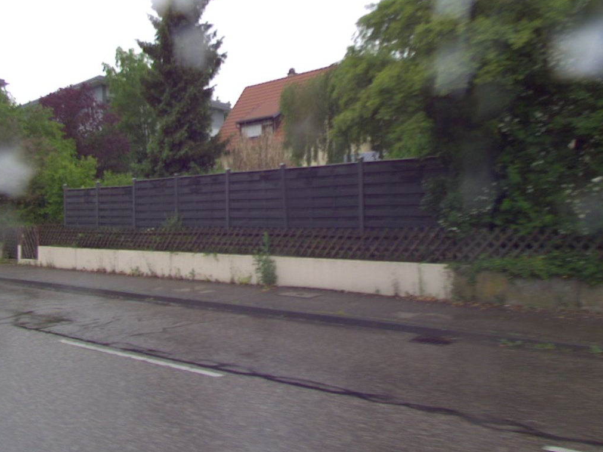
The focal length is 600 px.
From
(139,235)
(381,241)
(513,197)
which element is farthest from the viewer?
(139,235)

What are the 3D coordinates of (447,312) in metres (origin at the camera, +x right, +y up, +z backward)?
(2.28, -1.33, -9.65)

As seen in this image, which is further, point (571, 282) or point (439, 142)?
point (439, 142)

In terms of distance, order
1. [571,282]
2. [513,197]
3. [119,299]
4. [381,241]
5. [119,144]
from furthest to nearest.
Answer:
[119,144]
[119,299]
[381,241]
[513,197]
[571,282]

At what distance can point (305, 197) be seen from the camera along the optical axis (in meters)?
12.6

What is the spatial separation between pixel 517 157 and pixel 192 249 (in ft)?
25.0

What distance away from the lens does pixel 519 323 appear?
7987 millimetres

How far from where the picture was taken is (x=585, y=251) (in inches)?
347

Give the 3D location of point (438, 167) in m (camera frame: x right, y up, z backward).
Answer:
(2.41, 1.01, -10.85)

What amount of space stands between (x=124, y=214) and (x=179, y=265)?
3781mm

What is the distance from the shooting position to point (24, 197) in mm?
20942

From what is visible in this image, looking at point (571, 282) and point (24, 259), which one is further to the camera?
point (24, 259)

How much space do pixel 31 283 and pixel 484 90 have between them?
11.4m

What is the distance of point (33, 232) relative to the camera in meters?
19.5

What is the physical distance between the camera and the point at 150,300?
11553mm

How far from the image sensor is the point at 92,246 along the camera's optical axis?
16594mm

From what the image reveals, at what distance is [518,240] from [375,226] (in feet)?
9.81

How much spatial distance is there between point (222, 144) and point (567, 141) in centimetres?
1157

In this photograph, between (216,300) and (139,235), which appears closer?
(216,300)

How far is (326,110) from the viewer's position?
15458mm

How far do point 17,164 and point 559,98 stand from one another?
746 inches

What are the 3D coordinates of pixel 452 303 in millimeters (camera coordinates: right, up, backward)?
(2382, -1206, -9747)

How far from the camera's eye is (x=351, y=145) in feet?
49.6
